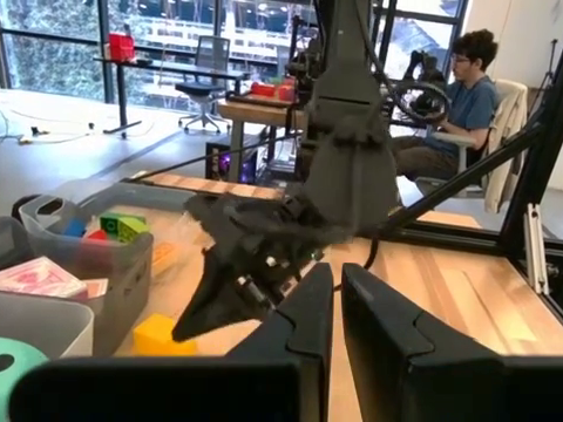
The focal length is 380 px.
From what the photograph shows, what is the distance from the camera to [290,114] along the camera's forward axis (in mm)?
1790

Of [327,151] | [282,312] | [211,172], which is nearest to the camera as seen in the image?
[282,312]

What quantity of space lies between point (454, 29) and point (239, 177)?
336.2 cm

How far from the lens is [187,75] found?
4.07m

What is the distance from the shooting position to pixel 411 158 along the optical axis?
2156 millimetres

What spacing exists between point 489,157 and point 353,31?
1.218 ft

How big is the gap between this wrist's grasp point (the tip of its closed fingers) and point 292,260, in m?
0.20

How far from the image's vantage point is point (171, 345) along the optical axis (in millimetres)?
369

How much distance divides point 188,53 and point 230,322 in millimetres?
4452

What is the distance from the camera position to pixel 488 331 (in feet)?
1.52

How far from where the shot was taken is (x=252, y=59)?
417.7 centimetres

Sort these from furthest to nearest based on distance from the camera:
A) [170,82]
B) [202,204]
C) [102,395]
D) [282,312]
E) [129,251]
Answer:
[170,82] > [129,251] > [202,204] > [282,312] > [102,395]

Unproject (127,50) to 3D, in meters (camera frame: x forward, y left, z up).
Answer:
(3.712, 1.465, 1.527)

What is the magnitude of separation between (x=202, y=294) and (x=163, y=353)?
0.10 meters

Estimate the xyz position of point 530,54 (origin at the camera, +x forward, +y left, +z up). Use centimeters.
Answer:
(359.9, -247.8, 156.0)

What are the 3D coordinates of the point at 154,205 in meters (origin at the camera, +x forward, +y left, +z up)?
(0.687, 0.224, 0.009)

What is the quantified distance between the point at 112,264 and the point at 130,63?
377.3cm

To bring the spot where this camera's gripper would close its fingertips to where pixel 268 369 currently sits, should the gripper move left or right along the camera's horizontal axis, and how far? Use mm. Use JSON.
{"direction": "left", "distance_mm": 19}

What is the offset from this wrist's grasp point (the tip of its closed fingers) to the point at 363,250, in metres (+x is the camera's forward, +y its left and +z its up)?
(0.526, -0.121, -0.046)

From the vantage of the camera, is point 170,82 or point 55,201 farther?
point 170,82

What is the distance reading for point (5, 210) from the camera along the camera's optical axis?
2.45m

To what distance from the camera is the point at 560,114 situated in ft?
1.82

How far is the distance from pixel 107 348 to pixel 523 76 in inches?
176.70

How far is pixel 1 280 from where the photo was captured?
16.23 inches

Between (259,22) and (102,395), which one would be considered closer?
(102,395)

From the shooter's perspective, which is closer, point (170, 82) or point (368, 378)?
point (368, 378)

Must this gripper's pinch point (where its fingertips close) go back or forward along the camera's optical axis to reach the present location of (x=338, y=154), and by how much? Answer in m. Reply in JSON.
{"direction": "forward", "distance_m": 0.143}
